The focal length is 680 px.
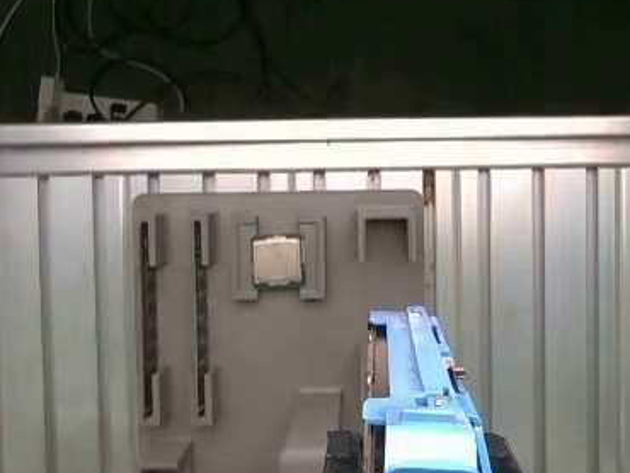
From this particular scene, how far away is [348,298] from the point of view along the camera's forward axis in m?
0.483

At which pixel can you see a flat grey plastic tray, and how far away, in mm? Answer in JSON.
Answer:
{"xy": [230, 366], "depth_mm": 494}

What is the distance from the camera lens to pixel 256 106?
1.330m

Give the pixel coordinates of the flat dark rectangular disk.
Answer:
(378, 364)

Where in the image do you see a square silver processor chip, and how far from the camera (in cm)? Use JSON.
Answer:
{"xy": [276, 261], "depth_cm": 47.5}

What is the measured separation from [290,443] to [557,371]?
0.223 metres

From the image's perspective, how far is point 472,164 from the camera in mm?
481

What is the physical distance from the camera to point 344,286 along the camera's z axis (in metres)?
0.482

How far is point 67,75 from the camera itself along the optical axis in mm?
1358

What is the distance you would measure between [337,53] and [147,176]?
0.884m

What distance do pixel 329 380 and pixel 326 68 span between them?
93.0 centimetres

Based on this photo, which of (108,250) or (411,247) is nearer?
(411,247)

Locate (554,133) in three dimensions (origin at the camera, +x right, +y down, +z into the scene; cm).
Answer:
(17.4, -7.5, 47.3)

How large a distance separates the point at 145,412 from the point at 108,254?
11.6cm

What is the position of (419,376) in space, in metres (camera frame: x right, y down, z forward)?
(0.027, 0.036, 0.173)

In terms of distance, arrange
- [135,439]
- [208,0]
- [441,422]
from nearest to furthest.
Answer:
[441,422] < [135,439] < [208,0]

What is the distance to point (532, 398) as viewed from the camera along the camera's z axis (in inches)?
19.30

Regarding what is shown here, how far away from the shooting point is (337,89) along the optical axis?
131.4cm

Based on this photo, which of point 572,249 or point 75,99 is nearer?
point 572,249

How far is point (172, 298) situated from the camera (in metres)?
0.491
